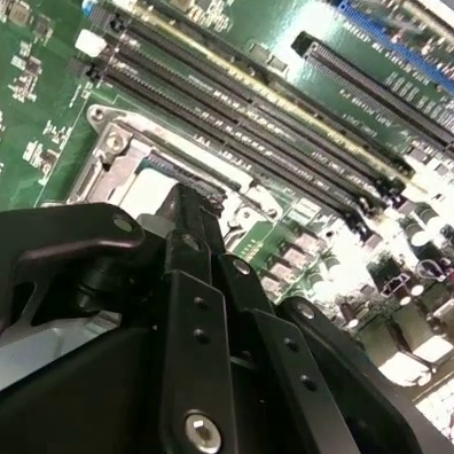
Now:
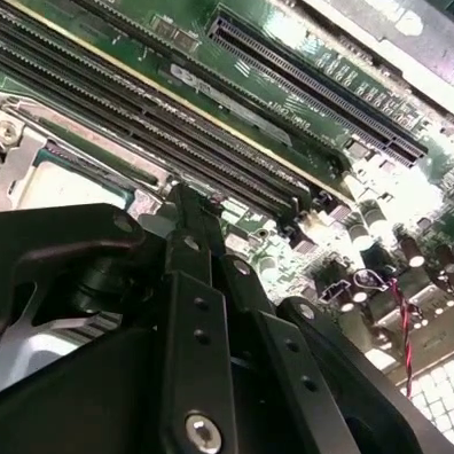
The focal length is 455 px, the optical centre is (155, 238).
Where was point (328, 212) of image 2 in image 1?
[396, 208]
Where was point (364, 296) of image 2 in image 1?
[421, 289]
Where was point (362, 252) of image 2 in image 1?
[419, 248]
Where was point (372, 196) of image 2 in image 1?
[425, 197]
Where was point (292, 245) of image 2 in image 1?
[364, 240]
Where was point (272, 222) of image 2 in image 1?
[340, 222]
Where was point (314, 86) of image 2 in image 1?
[388, 98]
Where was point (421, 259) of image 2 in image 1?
out of view
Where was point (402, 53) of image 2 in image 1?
out of view
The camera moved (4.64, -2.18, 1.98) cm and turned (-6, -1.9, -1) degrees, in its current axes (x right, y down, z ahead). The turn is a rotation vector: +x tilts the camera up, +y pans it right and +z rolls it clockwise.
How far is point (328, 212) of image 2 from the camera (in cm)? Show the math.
Match in image 1: (396, 208)
Lens distortion: small
With the camera's turn undone = (396, 208) rotated by (6, 1.9, 1) degrees = (420, 163)
Shift in x = 420 - 328 = 92 px
Pixels from centre = 420 - 155 = 265 px
Depth = (focal length * move right - pixels from centre * move ahead) / shift = (455 * 4.64 - 265 * 1.98) / 92 = (2111.2 - 524.7) / 92 = 1586.5 / 92 = 17.2 cm
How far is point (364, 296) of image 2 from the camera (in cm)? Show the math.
Match in image 1: (421, 289)
Lens distortion: small
With the camera's turn undone = (421, 289) rotated by (6, 1.9, 1) degrees = (439, 247)
Shift in x = 439 - 364 = 75 px
Pixels from centre = 439 - 155 = 284 px
Depth = (focal length * move right - pixels from centre * move ahead) / shift = (455 * 4.64 - 284 * 1.98) / 75 = (2111.2 - 562.32) / 75 = 1548.88 / 75 = 20.7 cm
